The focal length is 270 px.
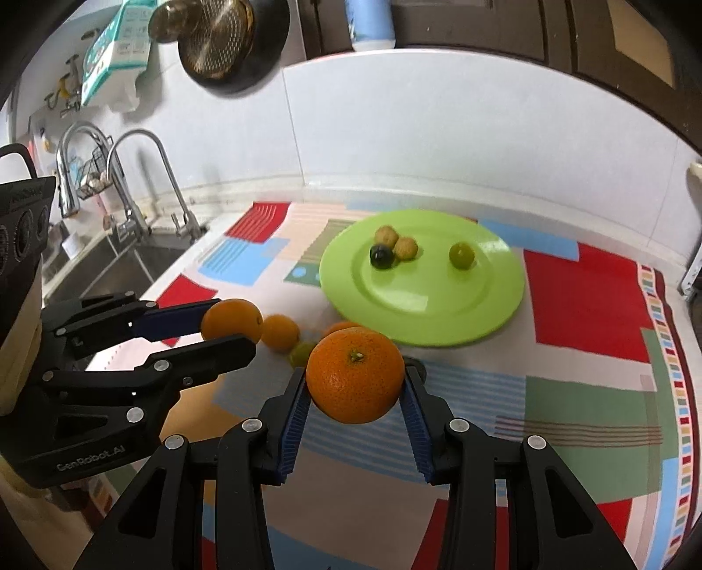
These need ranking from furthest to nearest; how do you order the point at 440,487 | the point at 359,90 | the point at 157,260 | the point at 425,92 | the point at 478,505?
the point at 157,260
the point at 359,90
the point at 425,92
the point at 440,487
the point at 478,505

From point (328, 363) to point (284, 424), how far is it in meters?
0.031

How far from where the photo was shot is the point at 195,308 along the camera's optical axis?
0.134m

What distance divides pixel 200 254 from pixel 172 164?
335mm

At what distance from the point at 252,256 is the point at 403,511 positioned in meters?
0.344

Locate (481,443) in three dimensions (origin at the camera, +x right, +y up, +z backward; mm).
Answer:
(38, -42, -66)

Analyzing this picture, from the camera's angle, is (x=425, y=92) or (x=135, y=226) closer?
(x=425, y=92)

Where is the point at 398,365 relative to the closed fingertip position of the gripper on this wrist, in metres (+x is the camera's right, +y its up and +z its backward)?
(0.016, 0.011, 0.023)

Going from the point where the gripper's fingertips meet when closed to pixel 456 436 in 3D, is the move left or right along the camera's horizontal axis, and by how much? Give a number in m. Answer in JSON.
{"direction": "right", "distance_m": 0.030}

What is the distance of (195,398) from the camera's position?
20.8cm

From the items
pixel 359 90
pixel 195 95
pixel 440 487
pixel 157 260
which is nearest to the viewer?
pixel 440 487

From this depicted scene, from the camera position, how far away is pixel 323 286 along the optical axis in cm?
26.6

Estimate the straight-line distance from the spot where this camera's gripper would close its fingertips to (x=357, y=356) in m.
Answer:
0.032

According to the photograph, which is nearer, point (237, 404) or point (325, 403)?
point (325, 403)

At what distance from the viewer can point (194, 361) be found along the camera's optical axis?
0.099m

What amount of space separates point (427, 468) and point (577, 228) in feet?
1.272

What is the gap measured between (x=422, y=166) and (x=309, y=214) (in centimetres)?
18.5

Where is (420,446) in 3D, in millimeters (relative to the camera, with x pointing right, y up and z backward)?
(22, -47, -78)

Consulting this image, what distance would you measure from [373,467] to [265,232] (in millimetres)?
361

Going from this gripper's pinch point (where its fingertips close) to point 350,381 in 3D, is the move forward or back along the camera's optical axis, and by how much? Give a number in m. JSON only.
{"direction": "back", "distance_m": 0.032}

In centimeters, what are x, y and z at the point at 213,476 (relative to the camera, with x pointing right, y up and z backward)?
(-4.4, -5.4, -6.3)

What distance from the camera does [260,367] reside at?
229 millimetres

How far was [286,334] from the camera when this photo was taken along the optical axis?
225mm

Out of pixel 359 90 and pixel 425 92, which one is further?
pixel 359 90

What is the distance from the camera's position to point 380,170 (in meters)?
0.357

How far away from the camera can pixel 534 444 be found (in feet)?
0.204

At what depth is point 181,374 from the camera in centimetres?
9.1
